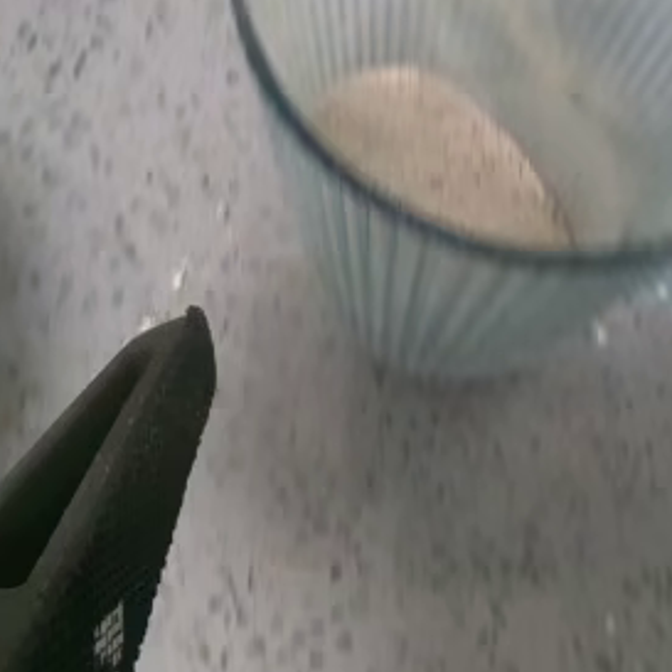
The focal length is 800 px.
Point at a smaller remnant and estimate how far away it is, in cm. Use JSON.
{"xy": [441, 153], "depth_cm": 21.3}
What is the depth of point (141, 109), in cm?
20.8
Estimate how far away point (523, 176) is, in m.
0.21
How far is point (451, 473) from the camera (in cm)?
19.8
